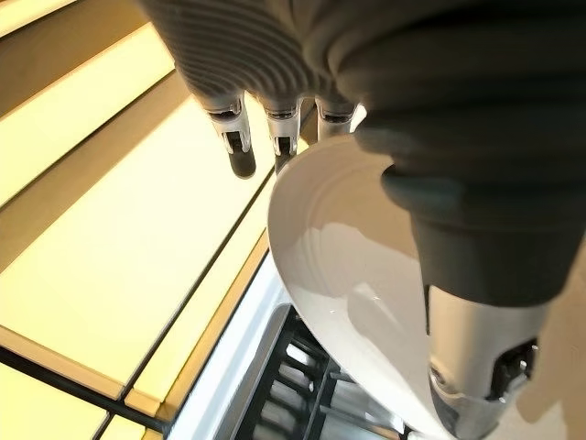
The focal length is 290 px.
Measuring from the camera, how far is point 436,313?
0.073 m

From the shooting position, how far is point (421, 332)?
191 mm

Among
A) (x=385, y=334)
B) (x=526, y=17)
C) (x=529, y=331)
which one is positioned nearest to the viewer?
(x=526, y=17)

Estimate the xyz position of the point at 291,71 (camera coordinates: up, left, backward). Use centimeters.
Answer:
(4.4, 0.2, -7.6)

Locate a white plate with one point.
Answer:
[352, 276]

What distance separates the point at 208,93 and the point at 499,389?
0.388ft

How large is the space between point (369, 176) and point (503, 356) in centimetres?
10.1

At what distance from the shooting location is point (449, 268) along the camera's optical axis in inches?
2.47

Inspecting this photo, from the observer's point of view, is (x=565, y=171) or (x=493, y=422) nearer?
(x=565, y=171)

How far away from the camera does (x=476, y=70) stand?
0.044 metres

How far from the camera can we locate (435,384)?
0.087 metres

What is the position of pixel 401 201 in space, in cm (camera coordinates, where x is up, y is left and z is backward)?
(0.8, -2.2, -6.3)

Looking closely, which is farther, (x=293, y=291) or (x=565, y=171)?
(x=293, y=291)

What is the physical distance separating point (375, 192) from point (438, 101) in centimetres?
10.8

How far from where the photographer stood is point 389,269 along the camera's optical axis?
0.618ft

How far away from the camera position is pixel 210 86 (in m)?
0.087

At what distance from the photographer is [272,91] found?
85 millimetres

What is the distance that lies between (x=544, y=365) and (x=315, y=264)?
13.0 cm
